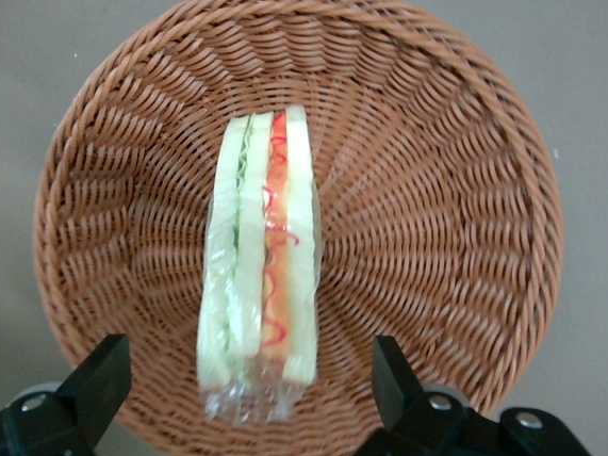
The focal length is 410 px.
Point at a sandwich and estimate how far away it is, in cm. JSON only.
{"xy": [262, 247], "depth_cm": 18.1}
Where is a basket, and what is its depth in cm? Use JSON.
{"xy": [442, 141], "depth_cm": 25.0}
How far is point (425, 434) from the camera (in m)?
0.092
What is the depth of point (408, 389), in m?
0.113
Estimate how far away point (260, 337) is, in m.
0.164
